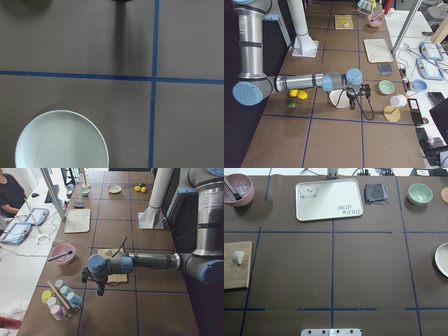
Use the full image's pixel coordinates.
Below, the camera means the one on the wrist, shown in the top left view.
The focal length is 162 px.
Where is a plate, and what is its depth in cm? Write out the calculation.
Position in the image: (61, 139)
Endpoints: (18, 138), (103, 138)
Size in the image = 103 - 18 = 85 px
Real size ~ 18.5 cm
Depth = focal length * real size / size in the image = 162 * 18.5 / 85 = 35.3 cm
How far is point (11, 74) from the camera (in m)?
0.38
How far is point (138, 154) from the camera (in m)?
0.36
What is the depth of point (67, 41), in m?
0.37
